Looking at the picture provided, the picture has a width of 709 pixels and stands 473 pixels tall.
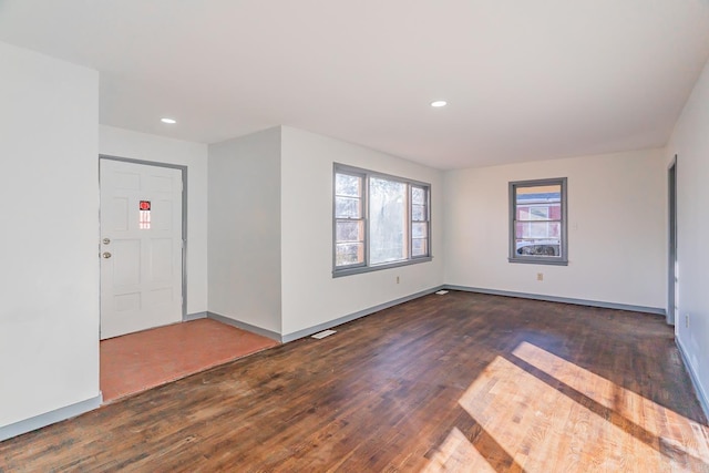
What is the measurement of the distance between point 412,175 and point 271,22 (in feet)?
14.8

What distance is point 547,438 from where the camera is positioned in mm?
2215

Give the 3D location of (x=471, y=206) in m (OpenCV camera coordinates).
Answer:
(2.24, -0.57, 6.99)

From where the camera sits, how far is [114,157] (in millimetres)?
4148

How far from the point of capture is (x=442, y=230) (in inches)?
288

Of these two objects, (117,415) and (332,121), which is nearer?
(117,415)

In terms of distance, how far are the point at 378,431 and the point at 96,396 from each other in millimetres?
2023

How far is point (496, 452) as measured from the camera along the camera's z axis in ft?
6.80

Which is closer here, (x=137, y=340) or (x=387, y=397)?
(x=387, y=397)

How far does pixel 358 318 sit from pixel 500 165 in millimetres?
3851

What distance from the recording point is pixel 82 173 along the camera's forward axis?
101 inches

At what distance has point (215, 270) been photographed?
4.88 m

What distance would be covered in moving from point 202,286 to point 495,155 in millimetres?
4782

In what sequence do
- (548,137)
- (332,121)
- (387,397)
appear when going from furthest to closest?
1. (548,137)
2. (332,121)
3. (387,397)

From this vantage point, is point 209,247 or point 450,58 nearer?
point 450,58

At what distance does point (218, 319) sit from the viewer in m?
4.85

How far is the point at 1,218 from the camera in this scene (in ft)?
7.32

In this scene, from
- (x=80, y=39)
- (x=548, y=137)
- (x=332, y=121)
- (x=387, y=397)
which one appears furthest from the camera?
(x=548, y=137)

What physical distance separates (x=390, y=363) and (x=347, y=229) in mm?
2094

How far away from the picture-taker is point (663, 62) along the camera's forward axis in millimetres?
2490

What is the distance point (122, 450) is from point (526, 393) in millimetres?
2760

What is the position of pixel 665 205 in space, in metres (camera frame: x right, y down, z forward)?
(4.43, -0.44, 5.20)

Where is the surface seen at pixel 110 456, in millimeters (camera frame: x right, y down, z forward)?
(-1380, 1245, 2061)
